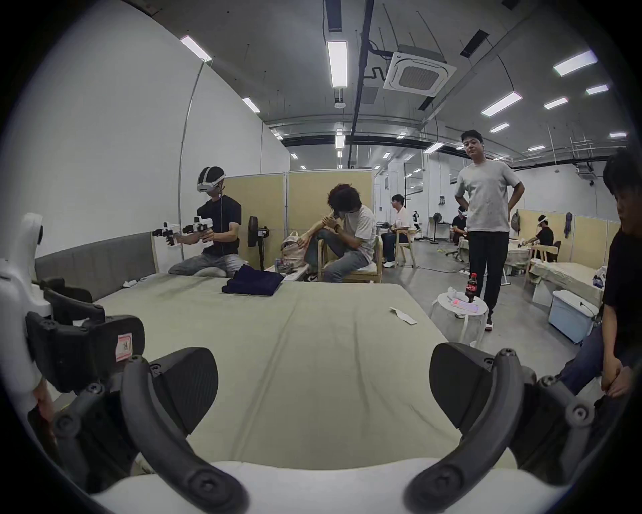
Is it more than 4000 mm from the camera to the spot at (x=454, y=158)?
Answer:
yep
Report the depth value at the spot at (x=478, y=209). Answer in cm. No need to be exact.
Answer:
The depth is 122 cm.
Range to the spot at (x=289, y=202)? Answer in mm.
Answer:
Close to 2145 mm.
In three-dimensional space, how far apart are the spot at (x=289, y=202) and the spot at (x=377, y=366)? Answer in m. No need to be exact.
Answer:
Roughly 1.99 m.
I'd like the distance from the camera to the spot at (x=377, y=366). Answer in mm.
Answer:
That's 480 mm.
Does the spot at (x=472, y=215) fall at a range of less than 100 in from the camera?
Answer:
yep
